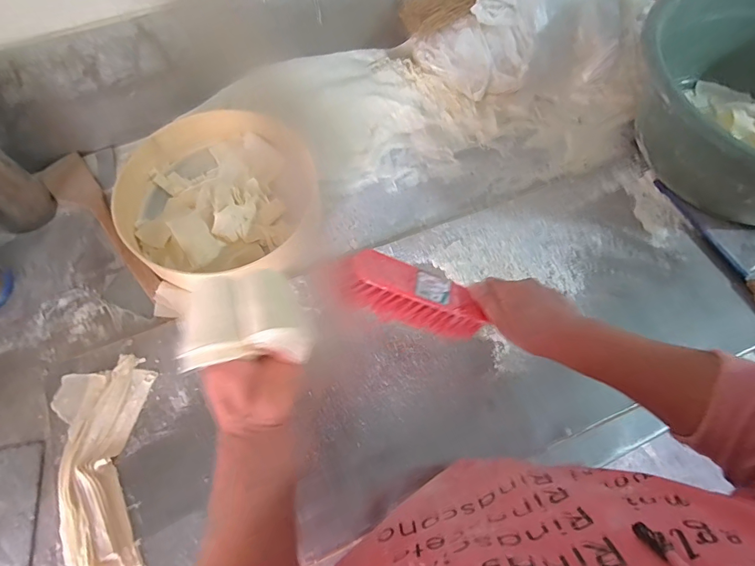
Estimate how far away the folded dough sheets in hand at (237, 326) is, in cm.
36.4
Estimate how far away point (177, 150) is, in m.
0.613
